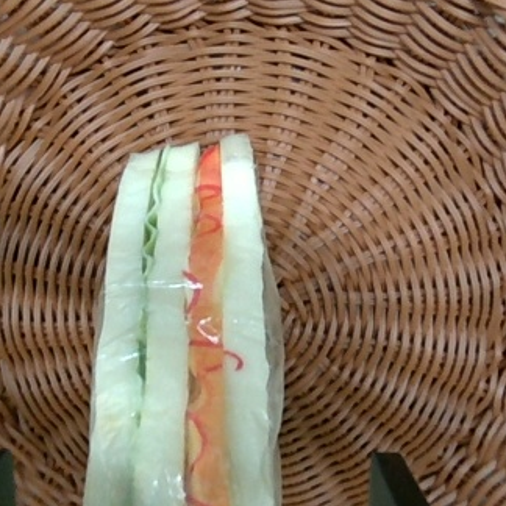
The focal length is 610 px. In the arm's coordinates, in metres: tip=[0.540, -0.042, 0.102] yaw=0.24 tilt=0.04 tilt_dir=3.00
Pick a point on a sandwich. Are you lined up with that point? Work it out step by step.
Sandwich: at (186, 384)
Spot straight below the gripper: (196, 461)
Offset right in the picture ≈ -0.002 m
Offset up in the picture ≈ 0.020 m
Picture right, in the arm's axes = (cos(yaw), sin(yaw)) = (cos(0.24), sin(0.24)) = (0.971, 0.238)
Picture up, in the arm's axes = (-sin(yaw), cos(yaw)) = (-0.238, 0.971)
Move = offset right * picture right + offset up * picture up = -0.002 * (0.971, 0.238) + 0.020 * (-0.238, 0.971) = (-0.007, 0.019) m
Goal = tip + move = (0.540, -0.042) + (-0.007, 0.019) = (0.533, -0.023) m
Length of the move = sqrt((-0.007)^2 + 0.019^2) = 0.02025 m
Lined up (within 0.02 m)? 0.02025 >= 0.02, so no
